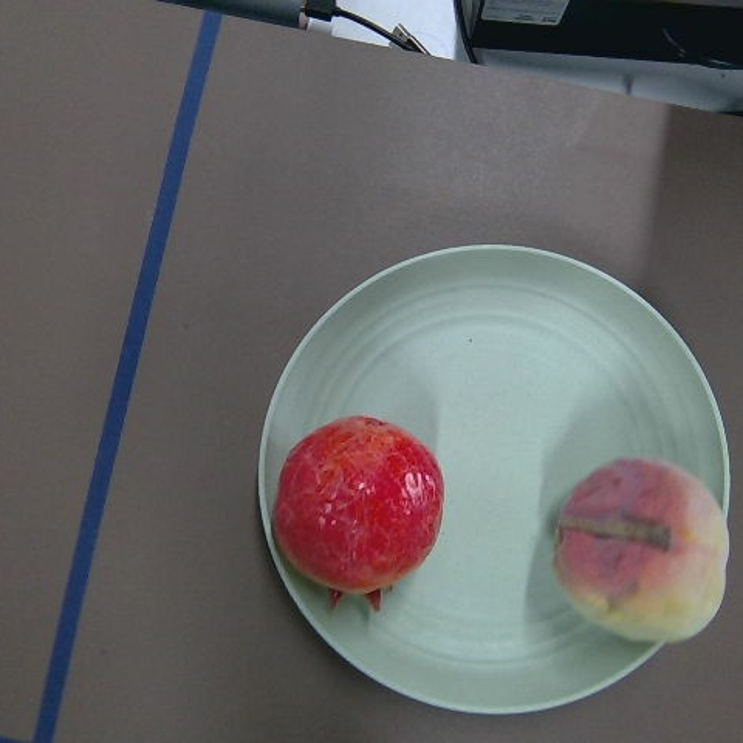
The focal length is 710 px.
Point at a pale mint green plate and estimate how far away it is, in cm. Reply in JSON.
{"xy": [534, 372], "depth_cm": 37.7}
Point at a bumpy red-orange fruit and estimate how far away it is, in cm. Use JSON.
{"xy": [359, 506], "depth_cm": 29.6}
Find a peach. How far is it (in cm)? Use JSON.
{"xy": [655, 571], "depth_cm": 31.1}
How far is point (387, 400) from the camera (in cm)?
37.6
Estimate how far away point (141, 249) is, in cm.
38.4
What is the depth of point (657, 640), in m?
0.33
